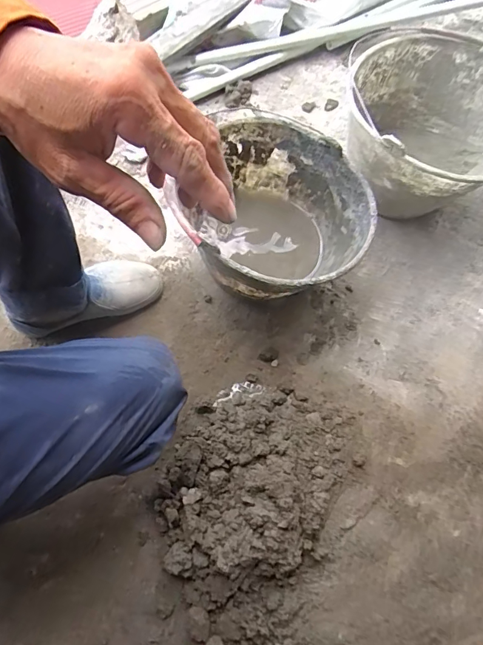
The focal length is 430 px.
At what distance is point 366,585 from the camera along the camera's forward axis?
1.940ft

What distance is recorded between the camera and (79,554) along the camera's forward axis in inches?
22.52

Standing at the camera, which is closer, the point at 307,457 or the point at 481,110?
the point at 307,457

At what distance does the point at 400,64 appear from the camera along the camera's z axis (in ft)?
2.378

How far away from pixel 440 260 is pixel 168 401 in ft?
1.781

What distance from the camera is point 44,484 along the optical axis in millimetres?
381

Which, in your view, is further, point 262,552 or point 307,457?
point 307,457

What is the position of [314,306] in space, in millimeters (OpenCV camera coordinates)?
(116, -25, 723)

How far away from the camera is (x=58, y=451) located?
0.383 m

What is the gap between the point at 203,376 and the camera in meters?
0.670

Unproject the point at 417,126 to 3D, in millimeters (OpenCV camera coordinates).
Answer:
(308, -349, 811)

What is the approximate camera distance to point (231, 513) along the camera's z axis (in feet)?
1.855

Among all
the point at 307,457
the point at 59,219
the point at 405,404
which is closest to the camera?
the point at 59,219

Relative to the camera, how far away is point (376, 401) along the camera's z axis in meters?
0.677

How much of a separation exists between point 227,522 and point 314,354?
284 millimetres

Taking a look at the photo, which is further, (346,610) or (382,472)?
(382,472)

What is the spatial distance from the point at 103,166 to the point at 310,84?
790 millimetres

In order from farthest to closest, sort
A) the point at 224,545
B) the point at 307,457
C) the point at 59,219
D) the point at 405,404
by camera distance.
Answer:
the point at 405,404, the point at 307,457, the point at 224,545, the point at 59,219

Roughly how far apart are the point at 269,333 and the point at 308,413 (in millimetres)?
139

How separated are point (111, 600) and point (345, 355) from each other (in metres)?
0.490

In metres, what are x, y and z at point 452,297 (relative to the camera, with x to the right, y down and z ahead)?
(0.339, -0.039, 0.740)

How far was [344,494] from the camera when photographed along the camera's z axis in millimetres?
630

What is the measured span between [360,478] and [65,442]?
0.435 m
